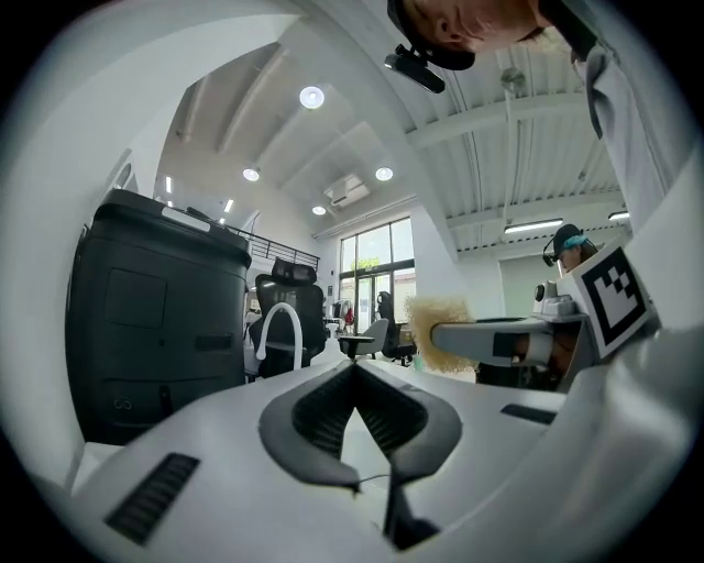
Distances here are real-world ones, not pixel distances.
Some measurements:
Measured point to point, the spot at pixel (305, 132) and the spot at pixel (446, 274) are 5.27 metres apart.
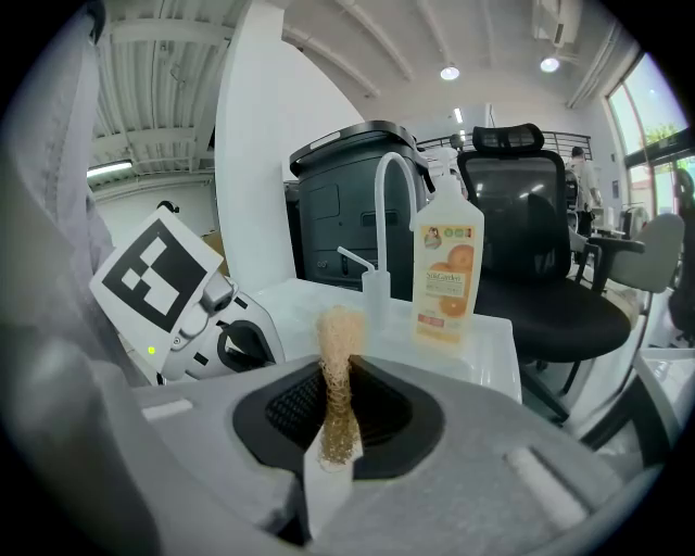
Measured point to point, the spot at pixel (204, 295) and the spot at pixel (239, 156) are 0.65 metres apart.
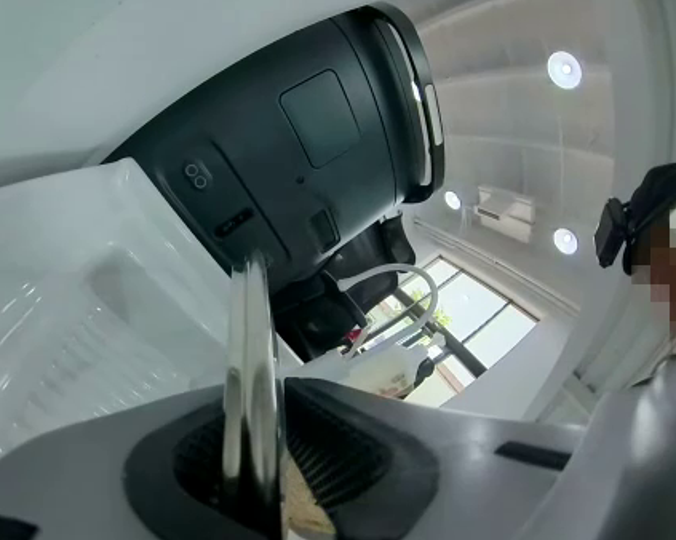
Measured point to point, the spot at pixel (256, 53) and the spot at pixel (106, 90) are 0.28 metres apart.
